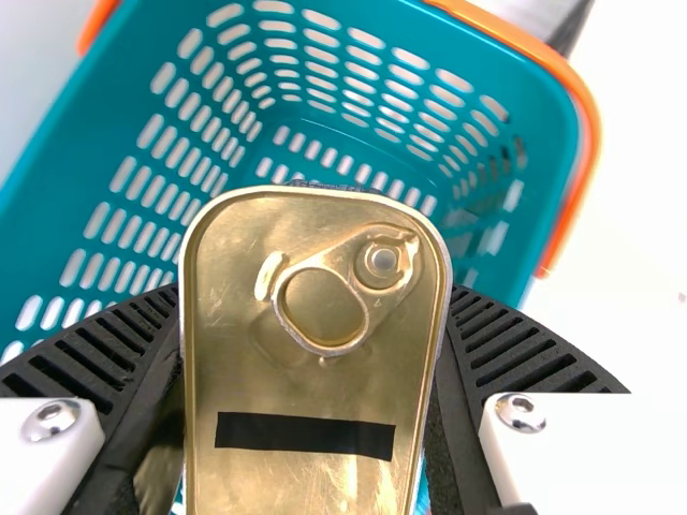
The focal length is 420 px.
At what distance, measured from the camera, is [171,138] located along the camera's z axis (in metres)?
0.300

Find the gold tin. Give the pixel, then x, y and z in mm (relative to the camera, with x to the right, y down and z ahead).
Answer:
(315,376), at (-6, 28, 94)

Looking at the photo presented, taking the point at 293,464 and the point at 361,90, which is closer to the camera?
the point at 293,464

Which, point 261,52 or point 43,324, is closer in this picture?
point 43,324

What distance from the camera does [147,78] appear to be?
25.3 cm

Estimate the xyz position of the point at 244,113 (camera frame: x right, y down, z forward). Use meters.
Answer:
(-0.089, -0.123, 0.372)

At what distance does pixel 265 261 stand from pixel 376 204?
26 mm

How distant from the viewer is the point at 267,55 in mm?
337

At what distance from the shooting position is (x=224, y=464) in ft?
0.314

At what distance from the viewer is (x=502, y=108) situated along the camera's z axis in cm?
27.8

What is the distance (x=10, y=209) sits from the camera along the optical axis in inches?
8.17

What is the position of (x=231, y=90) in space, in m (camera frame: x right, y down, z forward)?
(-0.091, -0.130, 0.337)

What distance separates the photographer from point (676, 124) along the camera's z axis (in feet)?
0.922

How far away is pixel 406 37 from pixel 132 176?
8.06 inches

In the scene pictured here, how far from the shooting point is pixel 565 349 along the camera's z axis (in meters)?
0.084

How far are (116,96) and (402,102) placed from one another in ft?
0.675

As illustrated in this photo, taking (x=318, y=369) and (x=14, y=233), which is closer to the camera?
(x=318, y=369)

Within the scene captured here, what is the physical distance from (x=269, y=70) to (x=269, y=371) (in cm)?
32.1
